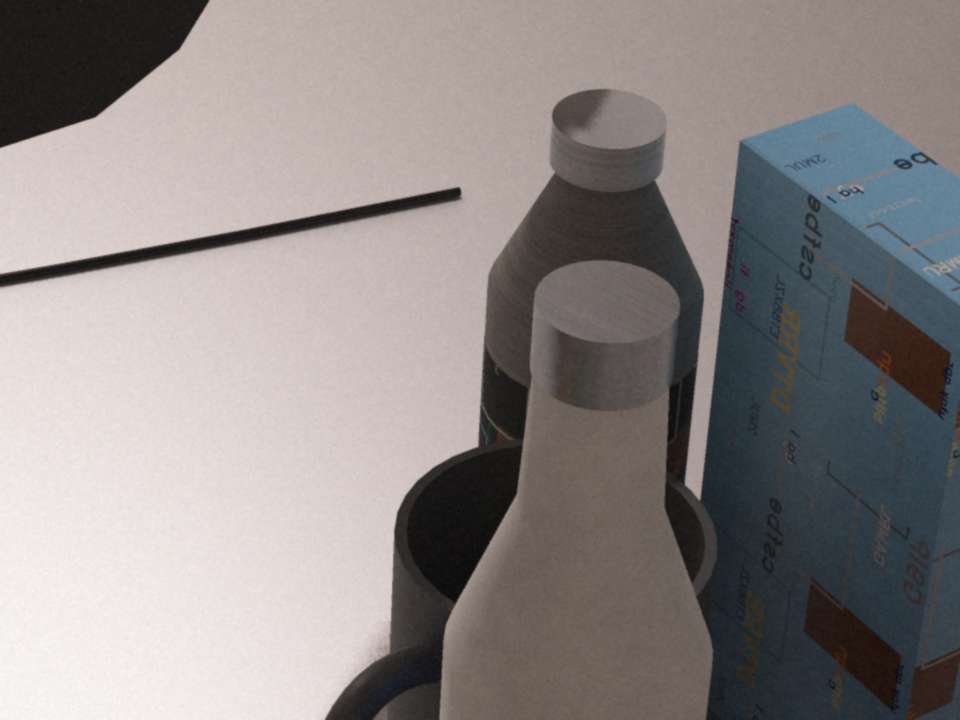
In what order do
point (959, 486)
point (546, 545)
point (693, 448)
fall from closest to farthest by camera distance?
point (546, 545) → point (959, 486) → point (693, 448)

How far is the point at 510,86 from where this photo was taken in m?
1.162

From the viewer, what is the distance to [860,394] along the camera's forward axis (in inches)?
30.56

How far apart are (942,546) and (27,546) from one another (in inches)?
11.66

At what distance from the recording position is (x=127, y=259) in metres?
1.054

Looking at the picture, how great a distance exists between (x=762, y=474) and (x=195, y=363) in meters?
0.251

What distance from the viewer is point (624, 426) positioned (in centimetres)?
64.1

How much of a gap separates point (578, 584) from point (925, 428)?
135 millimetres

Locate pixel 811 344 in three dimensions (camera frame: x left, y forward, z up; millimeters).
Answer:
(-84, 788, 4)

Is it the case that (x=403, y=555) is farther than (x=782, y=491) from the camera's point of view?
No

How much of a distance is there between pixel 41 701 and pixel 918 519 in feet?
0.853

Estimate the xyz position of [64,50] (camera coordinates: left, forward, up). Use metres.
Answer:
(0.087, 0.654, 0.065)

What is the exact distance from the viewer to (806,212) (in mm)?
773

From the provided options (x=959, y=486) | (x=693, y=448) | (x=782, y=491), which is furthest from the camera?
(x=693, y=448)

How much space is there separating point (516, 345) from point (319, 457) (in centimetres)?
16.1

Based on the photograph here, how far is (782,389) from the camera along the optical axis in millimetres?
805

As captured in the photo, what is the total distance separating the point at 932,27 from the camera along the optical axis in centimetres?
121.3

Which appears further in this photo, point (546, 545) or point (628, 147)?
point (628, 147)

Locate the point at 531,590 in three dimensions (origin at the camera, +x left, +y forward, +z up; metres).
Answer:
(-0.011, 0.664, -0.049)

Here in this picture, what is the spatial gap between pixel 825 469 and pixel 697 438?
0.626ft

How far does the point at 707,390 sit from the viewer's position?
1.010 m

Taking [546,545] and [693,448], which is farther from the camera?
[693,448]

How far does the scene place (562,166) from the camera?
31.74 inches
